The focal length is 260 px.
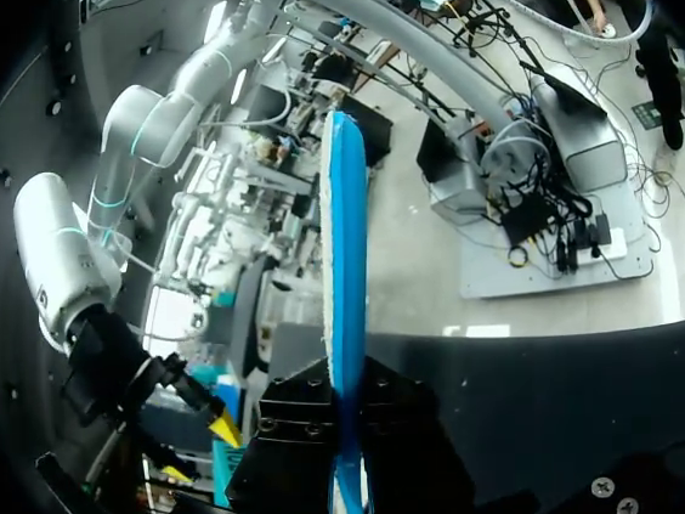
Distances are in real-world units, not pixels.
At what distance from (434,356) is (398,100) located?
8.496 ft

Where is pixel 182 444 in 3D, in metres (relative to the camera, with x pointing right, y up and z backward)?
(-1.174, -1.337, -1.214)

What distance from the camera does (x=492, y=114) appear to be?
625 mm

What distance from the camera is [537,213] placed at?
0.707 metres

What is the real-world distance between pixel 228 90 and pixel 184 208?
4.885 meters

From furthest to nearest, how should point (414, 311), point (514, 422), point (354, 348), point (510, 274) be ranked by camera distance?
point (414, 311)
point (510, 274)
point (514, 422)
point (354, 348)

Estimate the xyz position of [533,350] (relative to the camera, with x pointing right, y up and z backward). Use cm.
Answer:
(15.4, -7.4, -15.5)

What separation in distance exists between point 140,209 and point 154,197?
73.6cm

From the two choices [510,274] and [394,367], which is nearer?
[394,367]

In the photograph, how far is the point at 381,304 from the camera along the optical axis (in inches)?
61.47

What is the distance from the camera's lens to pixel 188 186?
4.381 metres

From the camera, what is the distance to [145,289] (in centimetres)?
398.4

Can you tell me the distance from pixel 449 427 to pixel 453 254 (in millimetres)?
1073

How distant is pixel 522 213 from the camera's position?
2.487ft

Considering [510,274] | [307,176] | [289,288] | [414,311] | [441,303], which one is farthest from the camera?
[307,176]

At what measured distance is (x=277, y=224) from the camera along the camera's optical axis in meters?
3.622

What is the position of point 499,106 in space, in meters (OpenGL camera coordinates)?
(0.502, 0.493, -0.609)

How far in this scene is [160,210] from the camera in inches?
161.77

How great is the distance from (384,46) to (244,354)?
5.363ft

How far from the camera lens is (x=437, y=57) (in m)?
0.507

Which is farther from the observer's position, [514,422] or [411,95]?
[411,95]

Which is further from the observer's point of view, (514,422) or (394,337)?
(394,337)

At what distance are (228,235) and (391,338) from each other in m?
4.574
